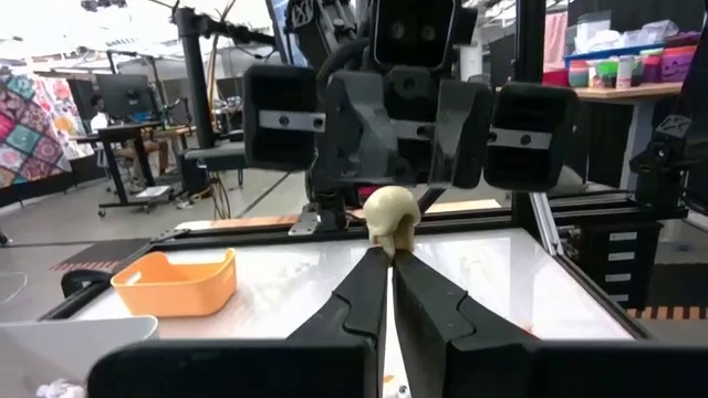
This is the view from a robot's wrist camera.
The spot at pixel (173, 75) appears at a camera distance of 196.1 in.
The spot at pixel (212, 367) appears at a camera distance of 1.4 in.
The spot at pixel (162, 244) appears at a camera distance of 28.2 in.
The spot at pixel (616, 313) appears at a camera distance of 16.1 in.
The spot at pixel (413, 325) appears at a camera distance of 3.1 in.
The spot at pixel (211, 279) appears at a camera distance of 18.5 in.
